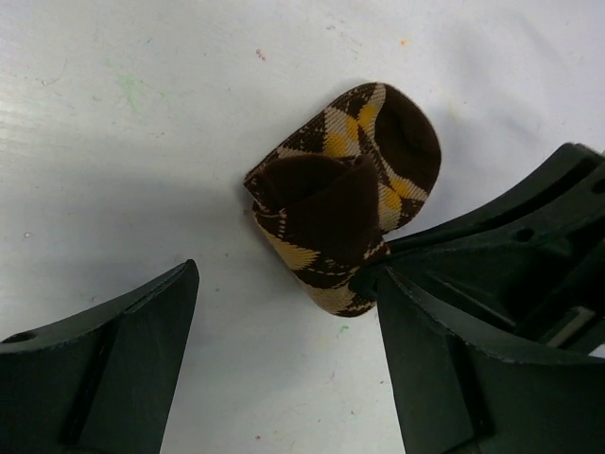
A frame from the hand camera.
What's the distance to the patterned sock at pixel (x=350, y=179) from the camera position? Roughly is fine. -> 16 centimetres.
Align with the patterned sock at pixel (x=350, y=179): left or right? -> Right.
